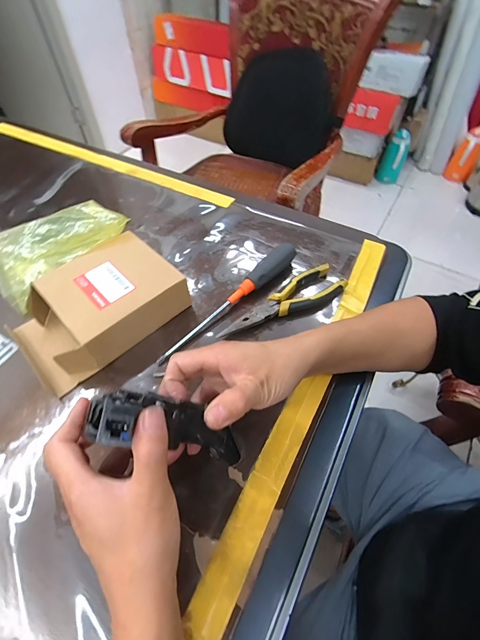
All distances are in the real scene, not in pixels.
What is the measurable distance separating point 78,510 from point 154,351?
21.3cm

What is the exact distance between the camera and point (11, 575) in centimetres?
28.4

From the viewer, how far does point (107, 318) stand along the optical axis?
0.370 m

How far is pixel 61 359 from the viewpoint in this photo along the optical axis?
0.358 m

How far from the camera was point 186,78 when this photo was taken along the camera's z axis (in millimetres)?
2283

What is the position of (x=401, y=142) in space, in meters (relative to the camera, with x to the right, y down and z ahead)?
(0.978, -1.075, 1.948)

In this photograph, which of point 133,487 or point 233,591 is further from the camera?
point 233,591

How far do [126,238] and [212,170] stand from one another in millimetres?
893

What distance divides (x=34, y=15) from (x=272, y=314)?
2.446m

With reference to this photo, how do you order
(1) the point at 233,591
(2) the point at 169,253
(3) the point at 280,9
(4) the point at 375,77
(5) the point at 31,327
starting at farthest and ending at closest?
(4) the point at 375,77, (3) the point at 280,9, (2) the point at 169,253, (5) the point at 31,327, (1) the point at 233,591

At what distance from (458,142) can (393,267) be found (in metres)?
2.223

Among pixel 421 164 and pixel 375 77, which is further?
pixel 421 164

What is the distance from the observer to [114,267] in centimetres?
42.0

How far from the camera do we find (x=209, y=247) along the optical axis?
520mm

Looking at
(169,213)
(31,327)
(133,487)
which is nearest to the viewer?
(133,487)

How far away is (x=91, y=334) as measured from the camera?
0.357 meters

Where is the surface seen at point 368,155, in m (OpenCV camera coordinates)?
(0.802, -1.021, 1.998)

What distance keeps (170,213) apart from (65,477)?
0.463 m

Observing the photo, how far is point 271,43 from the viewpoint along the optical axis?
108.1cm

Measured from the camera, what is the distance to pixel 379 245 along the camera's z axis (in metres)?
0.523

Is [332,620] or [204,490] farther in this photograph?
[332,620]

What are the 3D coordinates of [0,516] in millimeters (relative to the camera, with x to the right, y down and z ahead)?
(-227, 187, 305)

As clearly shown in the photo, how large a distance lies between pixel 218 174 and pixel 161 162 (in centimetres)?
20.9
